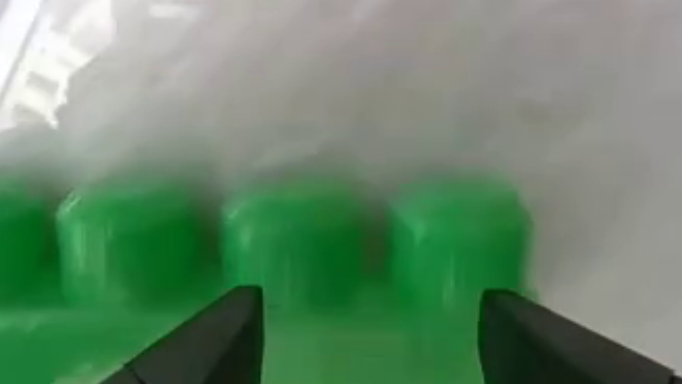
Q: distance between the spot at pixel <217, 94> and the spot at pixel <603, 57> (m)? No need to be exact. Digits only.
Answer:
0.08
how much further is the spot at pixel <284, 282> than the spot at pixel <537, 326> from the cam
Use m. No need to be exact. Digits only.
Answer:
0.04
How far apart, point to point, are the spot at pixel <599, 78> and the spot at pixel <537, 326> (m)? No need to be exact. Digits only.
Answer:
0.07
Find the distance between the spot at pixel <603, 57> and the camera. Use m. No need to be exact. Digits only.
Answer:
0.14
What depth would a depth sensor at the camera report for the spot at pixel <40, 97> (m)? No need to be exact. Digits only.
Answer:
0.14
What's the z-distance of the spot at pixel <599, 78> from the camera (m)? No need to be exact. Digits only.
Answer:
0.14
